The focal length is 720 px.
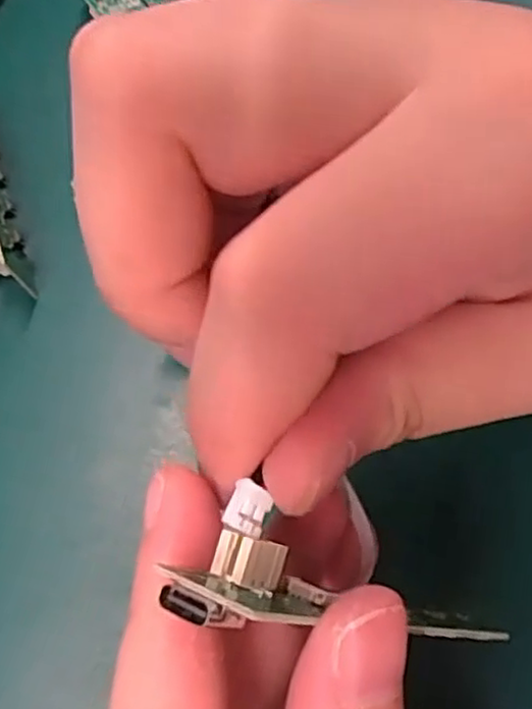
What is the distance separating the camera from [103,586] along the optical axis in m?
0.190

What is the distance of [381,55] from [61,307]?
159 millimetres

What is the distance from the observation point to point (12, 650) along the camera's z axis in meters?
0.186

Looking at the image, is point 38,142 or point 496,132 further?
point 38,142

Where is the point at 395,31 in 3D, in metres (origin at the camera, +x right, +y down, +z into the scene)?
(0.016, -0.039, 0.089)

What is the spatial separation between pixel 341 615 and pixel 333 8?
74 millimetres

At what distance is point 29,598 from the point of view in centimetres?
19.1

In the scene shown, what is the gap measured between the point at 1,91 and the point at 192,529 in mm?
222

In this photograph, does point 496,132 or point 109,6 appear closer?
point 496,132

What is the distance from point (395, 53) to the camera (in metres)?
0.088

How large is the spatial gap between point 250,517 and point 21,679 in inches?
4.73

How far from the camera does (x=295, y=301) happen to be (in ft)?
0.272

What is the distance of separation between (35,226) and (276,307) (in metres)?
0.177

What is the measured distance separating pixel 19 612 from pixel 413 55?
0.168 meters

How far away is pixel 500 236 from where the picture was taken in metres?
0.086

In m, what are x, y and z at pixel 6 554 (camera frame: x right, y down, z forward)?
(-0.071, 0.055, 0.195)

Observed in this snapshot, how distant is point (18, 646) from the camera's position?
186mm

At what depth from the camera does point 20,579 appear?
19.3cm

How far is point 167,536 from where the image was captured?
0.098m

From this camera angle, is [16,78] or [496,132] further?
[16,78]

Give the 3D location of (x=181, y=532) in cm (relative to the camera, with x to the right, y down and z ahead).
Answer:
(-1.2, 2.5, 9.8)
